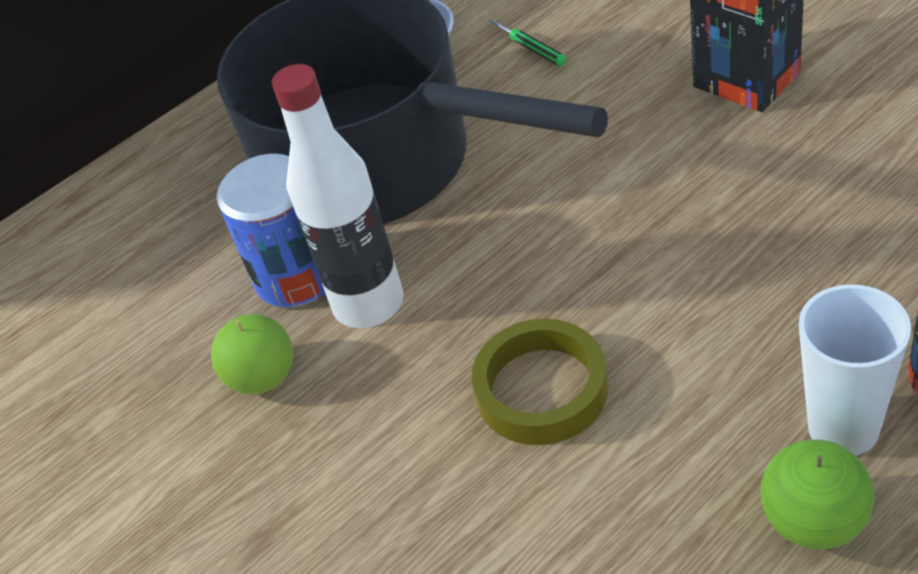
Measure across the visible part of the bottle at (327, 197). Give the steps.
Physical span ≈ 5.8 cm
Edges: (295, 209), (370, 182)
Span in pixels = √((370 - 295)² + (209 - 182)²) = 80 px
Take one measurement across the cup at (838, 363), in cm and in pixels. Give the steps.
Physical span ≈ 6.1 cm
Edges: (801, 352), (895, 381)
Span in pixels = √((895 - 801)² + (381 - 352)²) = 98 px
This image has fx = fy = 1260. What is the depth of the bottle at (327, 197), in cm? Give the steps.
Depth = focal length × physical span / span in pixels = 1260 × 5.8 / 80 = 91.3 cm
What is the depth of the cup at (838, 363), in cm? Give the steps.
Depth = focal length × physical span / span in pixels = 1260 × 6.1 / 98 = 78.4 cm
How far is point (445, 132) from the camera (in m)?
1.066
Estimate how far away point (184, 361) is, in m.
1.013
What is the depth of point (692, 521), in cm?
84.1
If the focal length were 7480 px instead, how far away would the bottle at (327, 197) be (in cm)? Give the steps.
Depth = focal length × physical span / span in pixels = 7480 × 5.8 / 80 = 542.3 cm
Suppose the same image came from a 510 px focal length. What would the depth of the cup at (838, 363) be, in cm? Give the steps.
Depth = focal length × physical span / span in pixels = 510 × 6.1 / 98 = 31.7 cm
